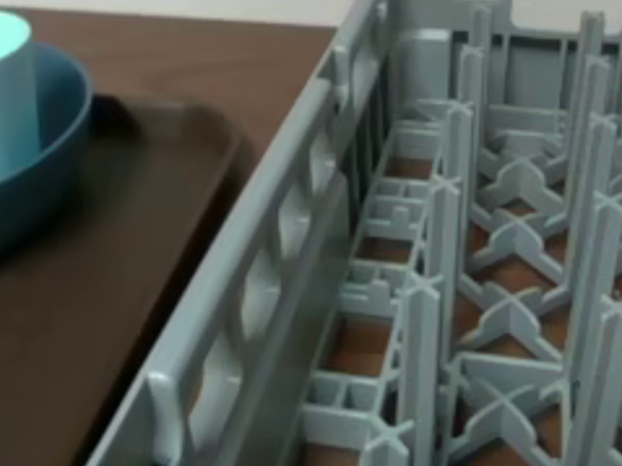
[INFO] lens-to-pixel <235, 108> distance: 0.52 meters
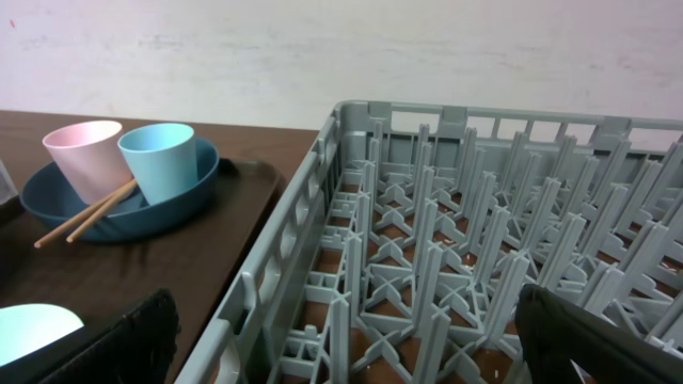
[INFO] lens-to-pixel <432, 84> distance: 0.55 meters
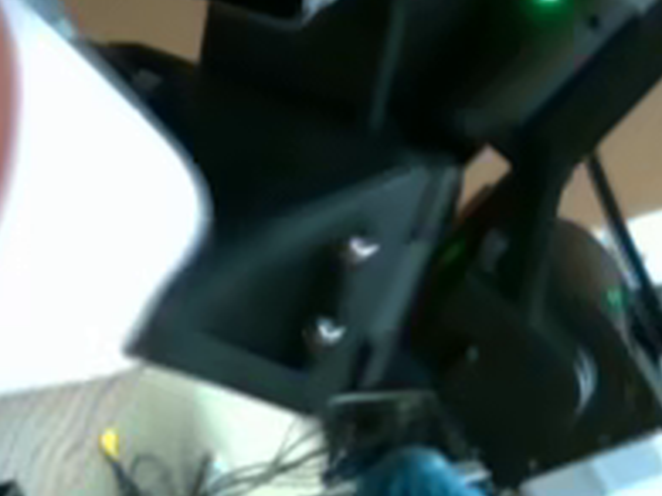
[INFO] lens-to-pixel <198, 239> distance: 0.21 meters
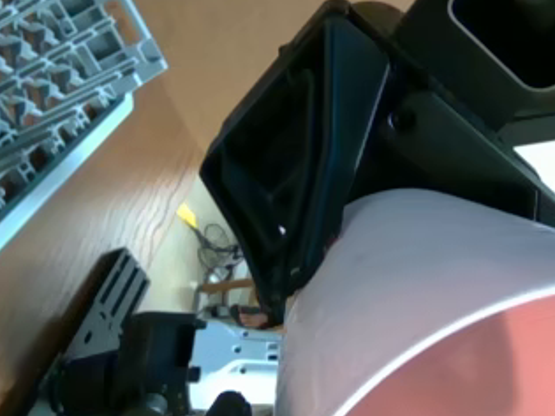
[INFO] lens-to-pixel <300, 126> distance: 0.16 meters
